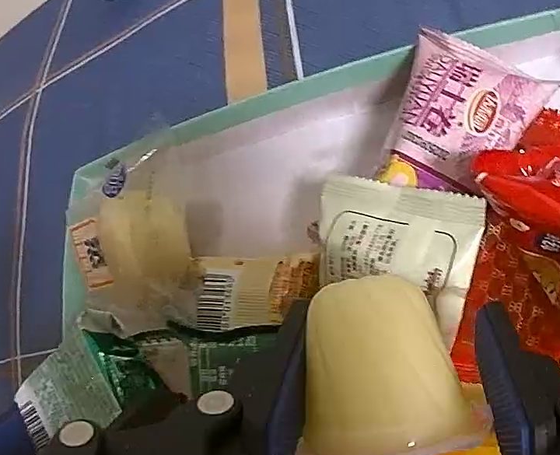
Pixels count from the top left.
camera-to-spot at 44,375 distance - 14 cm
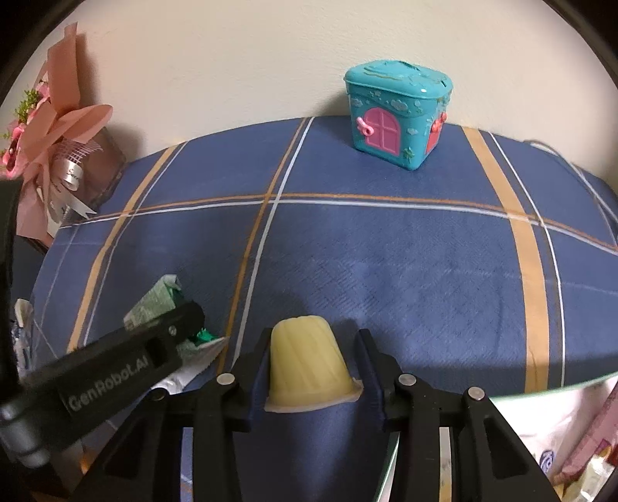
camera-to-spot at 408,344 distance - 12 cm
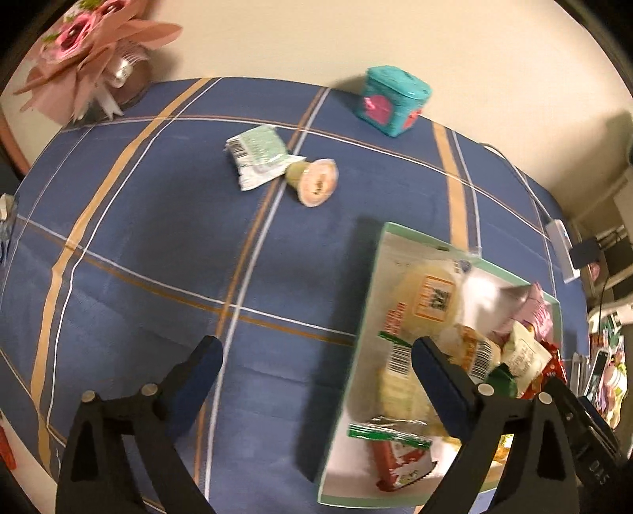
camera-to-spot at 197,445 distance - 14 cm
